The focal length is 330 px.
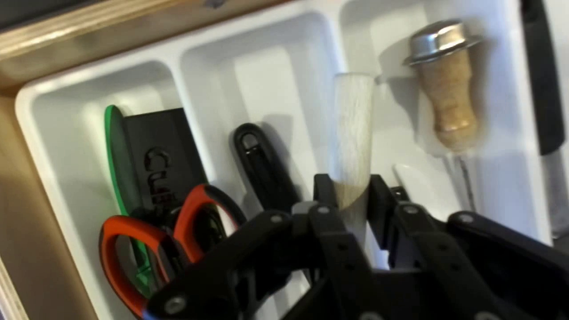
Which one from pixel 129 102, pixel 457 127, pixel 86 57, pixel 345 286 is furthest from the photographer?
pixel 129 102

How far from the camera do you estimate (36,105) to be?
7.75 inches

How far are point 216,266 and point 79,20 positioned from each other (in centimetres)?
12.8

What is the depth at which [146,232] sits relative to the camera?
0.638 feet

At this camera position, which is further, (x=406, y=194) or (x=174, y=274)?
(x=406, y=194)

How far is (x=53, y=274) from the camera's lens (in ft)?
0.65

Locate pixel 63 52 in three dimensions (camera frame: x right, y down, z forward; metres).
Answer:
(-0.112, -0.055, 0.164)

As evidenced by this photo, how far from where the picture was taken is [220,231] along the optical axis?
21.8 centimetres

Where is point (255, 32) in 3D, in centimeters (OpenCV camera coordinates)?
(-1.8, -7.5, 18.9)

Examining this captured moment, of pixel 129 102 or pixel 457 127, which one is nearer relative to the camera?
pixel 457 127

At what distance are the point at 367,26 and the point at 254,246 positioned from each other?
17.7cm

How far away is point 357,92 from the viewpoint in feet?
0.51

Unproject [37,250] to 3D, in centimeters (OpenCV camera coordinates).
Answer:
(-14.7, 5.2, 19.3)

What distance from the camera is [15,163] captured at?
0.19m

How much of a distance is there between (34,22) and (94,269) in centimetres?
15.3

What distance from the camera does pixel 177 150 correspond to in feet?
0.75

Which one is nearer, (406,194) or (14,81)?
(14,81)

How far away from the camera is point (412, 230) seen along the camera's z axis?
111mm

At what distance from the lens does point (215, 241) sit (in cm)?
21.8

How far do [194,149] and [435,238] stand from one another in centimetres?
17.2

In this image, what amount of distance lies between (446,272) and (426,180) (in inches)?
6.36

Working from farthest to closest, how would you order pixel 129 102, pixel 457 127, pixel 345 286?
pixel 129 102
pixel 457 127
pixel 345 286

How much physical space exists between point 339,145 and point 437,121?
0.311ft
